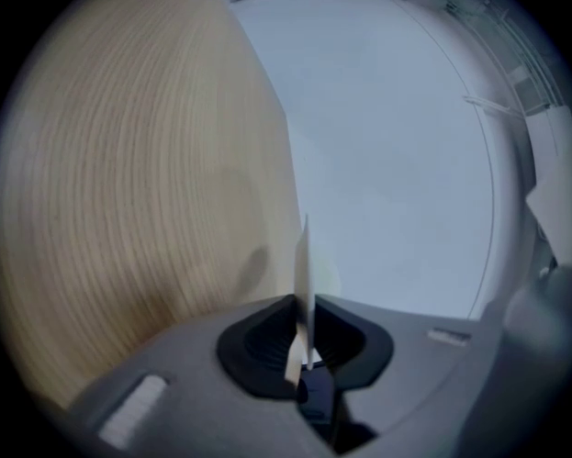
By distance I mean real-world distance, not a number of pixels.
> Judging from the image, how far is point [378, 280] from point [353, 272]? No need to be exact. Tell me briefly.
Somewhere around 16 centimeters.
> Depth check: is point [378, 280] in front of point [395, 139] from the camera's point of view?
no
> Could you estimate how far point [358, 118] is from the camera? No need to be exact. Answer in a sentence.
The camera is 51 centimeters from point [358, 118].
> From where this photo was taken, how far away is point [352, 280]? No need to be exact. Tell me briefly.
Depth: 66 centimeters.
> Depth estimate for point [353, 272], please. No need to be exact. Tell me briefly.
Close to 65 centimeters.
> Could you tell me how far apart point [414, 236] and point [395, 139] really are? No need to be exact. Tell me briefly.
Straight line: 50 centimeters.
